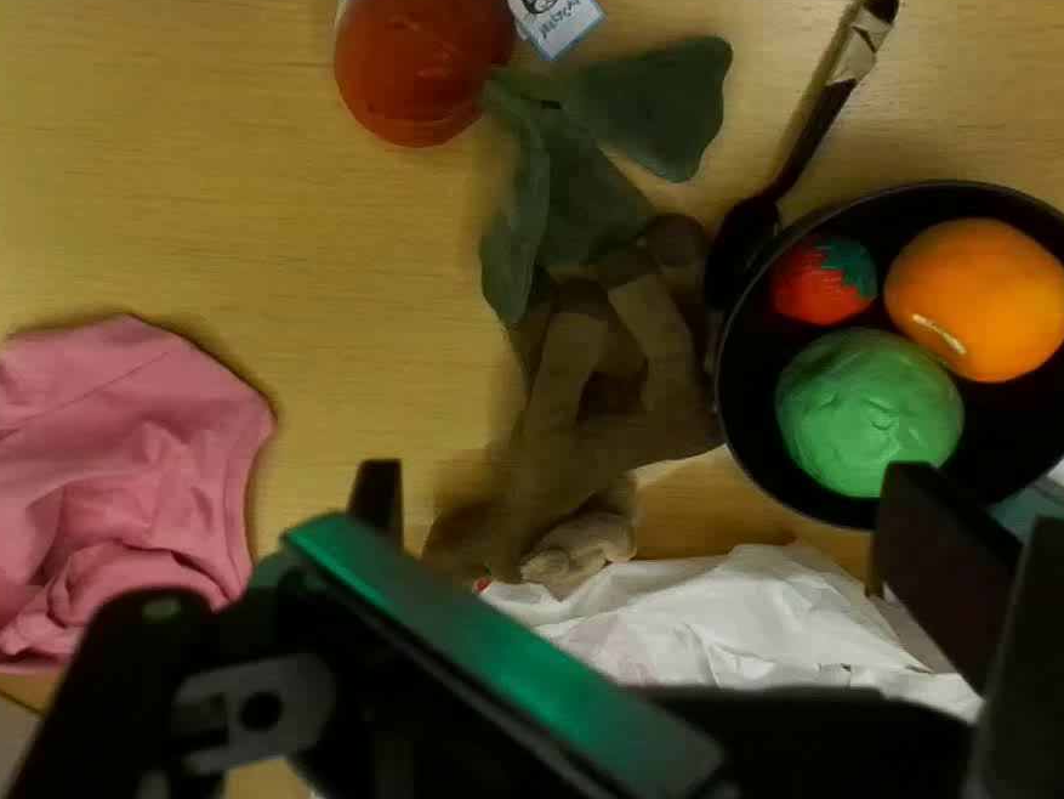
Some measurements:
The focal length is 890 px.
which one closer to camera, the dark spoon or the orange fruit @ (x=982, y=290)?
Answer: The orange fruit.
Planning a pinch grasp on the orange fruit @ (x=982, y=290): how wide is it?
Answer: ~7.3 centimeters.
